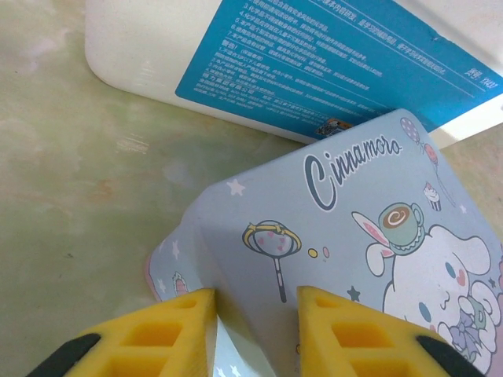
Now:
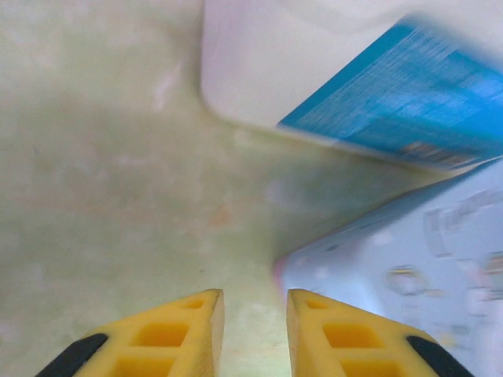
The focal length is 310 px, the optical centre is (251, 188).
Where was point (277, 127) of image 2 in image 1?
[179, 98]
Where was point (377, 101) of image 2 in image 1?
[274, 54]
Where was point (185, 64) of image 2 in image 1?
[72, 30]
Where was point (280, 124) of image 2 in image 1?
[180, 93]
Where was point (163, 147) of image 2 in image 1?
[30, 112]
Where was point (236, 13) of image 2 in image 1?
out of view
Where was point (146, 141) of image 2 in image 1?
[7, 104]
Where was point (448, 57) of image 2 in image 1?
out of view
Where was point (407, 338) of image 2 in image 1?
on the gripper
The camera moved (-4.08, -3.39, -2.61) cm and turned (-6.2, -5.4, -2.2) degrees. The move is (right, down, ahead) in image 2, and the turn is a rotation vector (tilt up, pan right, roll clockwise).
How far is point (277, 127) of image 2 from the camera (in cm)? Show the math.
Same point in image 1: (179, 98)
Lens distortion: small
Without the rotation = (179, 98) rotated by (6.2, 5.4, 2.2) degrees = (211, 60)
Parallax in y = 60 - 127 = -67 px
Pixels from centre = 60 - 188 = -128 px
Depth = (focal length · move down - pixels from centre · move ahead) / parallax = (310 · (-3.39) - (-128) · (-2.61)) / (-67) = (-1050.9 - 334.08) / (-67) = -1384.98 / (-67) = 20.7 cm
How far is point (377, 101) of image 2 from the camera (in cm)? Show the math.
Same point in image 1: (274, 54)
Lens distortion: small
Without the rotation = (274, 54) rotated by (6.2, 5.4, 2.2) degrees = (312, 12)
Parallax in y = 12 - 101 = -89 px
Pixels from centre = 12 - 188 = -176 px
Depth = (focal length · move down - pixels from centre · move ahead) / parallax = (310 · (-3.39) - (-176) · (-2.61)) / (-89) = (-1050.9 - 459.36) / (-89) = -1510.26 / (-89) = 17.0 cm
